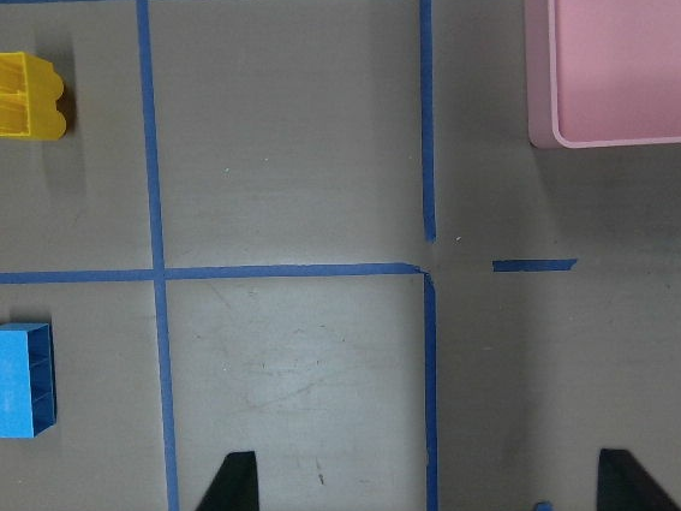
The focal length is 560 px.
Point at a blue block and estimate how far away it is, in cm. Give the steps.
Pixel: (28, 399)
Endpoints: (28, 324), (28, 438)
Size in the image = 438 - 324 = 114 px
Physical size ≈ 9.9 cm
Depth = focal length · physical size / size in the image = 560 · 9.9 / 114 = 48.6 cm
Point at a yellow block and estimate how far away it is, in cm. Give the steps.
Pixel: (30, 83)
Endpoints: (33, 55), (33, 138)
Size in the image = 138 - 55 = 83 px
Physical size ≈ 6.5 cm
Depth = focal length · physical size / size in the image = 560 · 6.5 / 83 = 43.9 cm
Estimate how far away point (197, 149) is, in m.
0.483
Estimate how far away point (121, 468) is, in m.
0.514
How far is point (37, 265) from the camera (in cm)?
49.4
